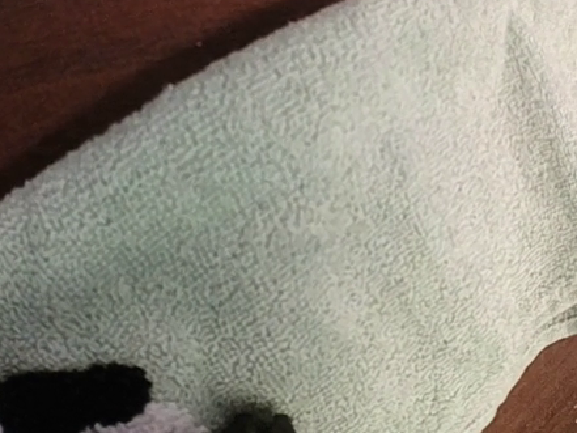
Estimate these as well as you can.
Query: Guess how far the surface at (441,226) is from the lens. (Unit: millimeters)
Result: ~107 mm.
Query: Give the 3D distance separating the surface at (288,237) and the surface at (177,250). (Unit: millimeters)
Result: ~23 mm.
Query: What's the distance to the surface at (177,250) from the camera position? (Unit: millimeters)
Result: ~80 mm.
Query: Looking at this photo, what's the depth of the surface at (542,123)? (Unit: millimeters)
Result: ~121 mm.
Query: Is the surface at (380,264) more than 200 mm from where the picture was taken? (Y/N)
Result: N.
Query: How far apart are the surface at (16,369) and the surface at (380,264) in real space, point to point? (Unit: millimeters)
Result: ~80 mm.
